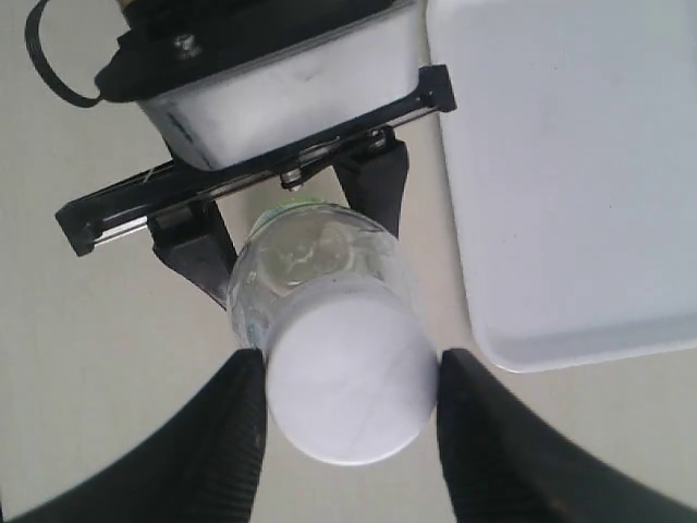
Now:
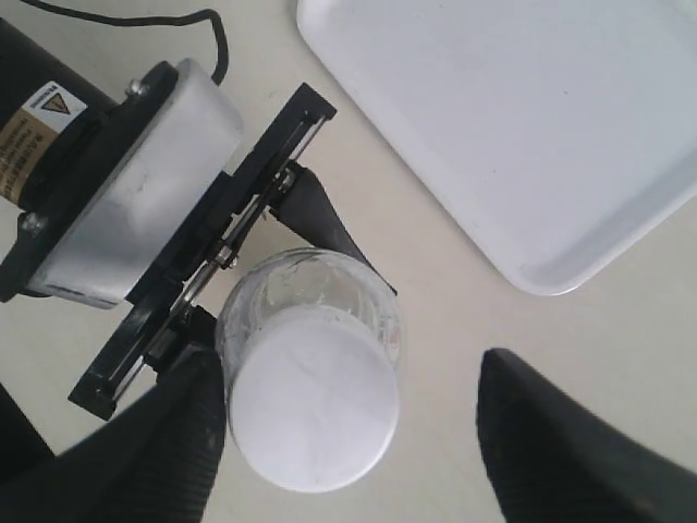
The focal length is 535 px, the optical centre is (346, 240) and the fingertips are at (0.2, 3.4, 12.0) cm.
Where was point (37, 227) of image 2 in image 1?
[189, 51]
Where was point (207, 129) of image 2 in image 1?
[396, 62]
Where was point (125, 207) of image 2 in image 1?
[284, 88]
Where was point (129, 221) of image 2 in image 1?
[278, 104]
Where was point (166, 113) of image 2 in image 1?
[376, 24]
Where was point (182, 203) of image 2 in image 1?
[324, 118]
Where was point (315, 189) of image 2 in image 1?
[401, 165]
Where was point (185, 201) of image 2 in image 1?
[327, 119]
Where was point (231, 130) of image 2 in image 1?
[410, 77]
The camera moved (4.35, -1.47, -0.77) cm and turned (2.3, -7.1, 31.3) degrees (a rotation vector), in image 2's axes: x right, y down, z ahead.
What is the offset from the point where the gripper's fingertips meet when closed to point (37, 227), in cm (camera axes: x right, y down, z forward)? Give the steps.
In image 1: (189, 51)
Lens distortion: small
Corrected for the turn = (189, 51) rotated by (-2.3, 7.1, -31.3) degrees = (192, 167)
Shift in x = 192 − 37 = 155 px
Pixels from centre = 192 − 346 = -154 px
Depth = (focal length × move right − pixels from centre × move ahead) / shift = (535 × 4.35 − (-154) × (-0.77)) / 155 = (2327.25 − 118.58) / 155 = 2208.67 / 155 = 14.2 cm
Right of the camera = (x − centre x) × depth / focal length = (37 − 346) × 14.2 / 535 = -8.2 cm
Down from the camera = (y − centre y) × depth / focal length = (227 − 240) × 14.2 / 535 = -0.3 cm
From the fingertips = (right, down, depth) − fingertips = (-8.2, -0.3, 14.2) − (0.2, 3.4, 12.0) = (-8.4, -3.7, 2.2) cm
Between the fingers? no
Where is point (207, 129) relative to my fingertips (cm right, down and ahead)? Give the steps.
In image 1: (396, 62)
Lens distortion: small
Corrected for the turn = (396, 62) rotated by (-2.3, 7.1, -31.3) degrees = (365, 66)
Shift in x = 365 − 207 = 158 px
Pixels from centre = 365 − 346 = 19 px
Depth = (focal length × move right − pixels from centre × move ahead) / shift = (535 × 4.35 − 19 × (-0.77)) / 158 = (2327.25 − (-14.63)) / 158 = 2341.88 / 158 = 14.8 cm
Right of the camera = (x − centre x) × depth / focal length = (207 − 346) × 14.8 / 535 = -3.8 cm
Down from the camera = (y − centre y) × depth / focal length = (129 − 240) × 14.8 / 535 = -3.1 cm
From the fingertips = (right, down, depth) − fingertips = (-3.8, -3.1, 14.8) − (0.2, 3.4, 12.0) = (-4.0, -6.5, 2.8) cm
Between the fingers? no
